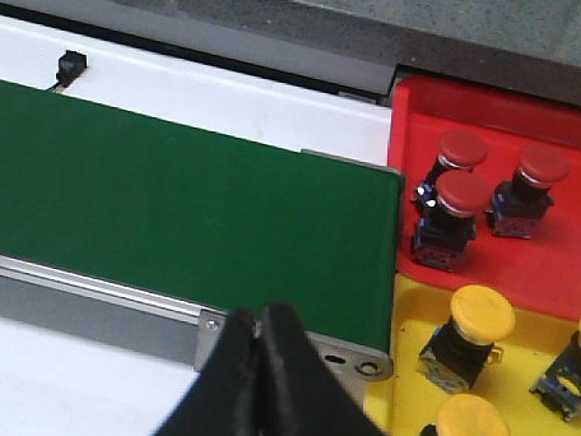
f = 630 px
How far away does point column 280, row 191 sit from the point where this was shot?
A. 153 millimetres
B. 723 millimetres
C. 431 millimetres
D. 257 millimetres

C

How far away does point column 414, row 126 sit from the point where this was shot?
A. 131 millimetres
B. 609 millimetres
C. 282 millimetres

B

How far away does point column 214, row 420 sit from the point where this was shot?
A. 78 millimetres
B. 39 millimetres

A

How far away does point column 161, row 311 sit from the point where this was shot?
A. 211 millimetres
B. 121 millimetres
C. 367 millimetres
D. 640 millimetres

C

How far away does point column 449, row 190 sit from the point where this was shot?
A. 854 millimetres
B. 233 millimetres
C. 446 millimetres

C

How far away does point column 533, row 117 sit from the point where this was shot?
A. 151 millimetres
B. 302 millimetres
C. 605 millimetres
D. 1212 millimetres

C

